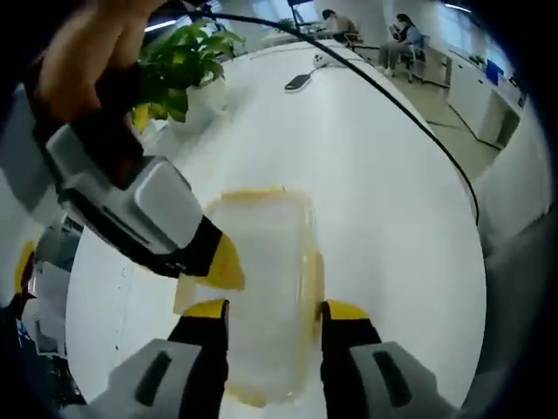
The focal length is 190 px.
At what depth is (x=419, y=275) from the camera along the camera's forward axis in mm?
148

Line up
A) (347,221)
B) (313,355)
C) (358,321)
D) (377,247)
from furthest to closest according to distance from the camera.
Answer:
(347,221) > (377,247) > (313,355) > (358,321)

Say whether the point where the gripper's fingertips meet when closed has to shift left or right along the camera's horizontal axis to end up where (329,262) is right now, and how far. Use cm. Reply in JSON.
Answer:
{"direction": "right", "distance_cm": 6.0}

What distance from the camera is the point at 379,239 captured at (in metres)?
0.182

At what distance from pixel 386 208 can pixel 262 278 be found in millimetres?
170

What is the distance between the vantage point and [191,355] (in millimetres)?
48

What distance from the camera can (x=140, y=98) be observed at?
24.9 cm

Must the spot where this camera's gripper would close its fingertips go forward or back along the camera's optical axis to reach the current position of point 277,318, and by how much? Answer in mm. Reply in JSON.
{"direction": "forward", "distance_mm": 48}

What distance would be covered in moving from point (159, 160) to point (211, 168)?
292mm

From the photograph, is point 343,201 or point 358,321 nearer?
point 358,321

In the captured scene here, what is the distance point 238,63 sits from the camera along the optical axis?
891mm

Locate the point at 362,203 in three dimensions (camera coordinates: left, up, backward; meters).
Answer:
(-0.106, 0.015, -0.209)

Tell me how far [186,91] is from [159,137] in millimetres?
331

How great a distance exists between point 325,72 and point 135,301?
2.540ft

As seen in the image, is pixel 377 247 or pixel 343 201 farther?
pixel 343 201

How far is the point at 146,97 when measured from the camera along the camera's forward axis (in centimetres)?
25.4

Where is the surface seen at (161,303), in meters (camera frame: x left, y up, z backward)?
(0.172, -0.131, -0.215)

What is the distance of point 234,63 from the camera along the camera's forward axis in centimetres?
93.7

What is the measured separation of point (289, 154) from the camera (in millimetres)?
283

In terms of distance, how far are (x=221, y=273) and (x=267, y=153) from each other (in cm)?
24.9

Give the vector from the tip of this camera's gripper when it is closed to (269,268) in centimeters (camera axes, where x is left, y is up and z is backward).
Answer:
(0.5, -0.8, -7.6)

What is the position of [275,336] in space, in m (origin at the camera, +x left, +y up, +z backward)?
(0.001, -0.126, -0.163)

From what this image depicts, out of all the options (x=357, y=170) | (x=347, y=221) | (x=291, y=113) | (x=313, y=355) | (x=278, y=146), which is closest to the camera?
(x=313, y=355)

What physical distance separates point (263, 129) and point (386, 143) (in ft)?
0.768

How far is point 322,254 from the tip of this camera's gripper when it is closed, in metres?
0.088

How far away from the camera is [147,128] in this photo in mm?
510

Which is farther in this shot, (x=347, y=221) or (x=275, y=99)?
(x=275, y=99)
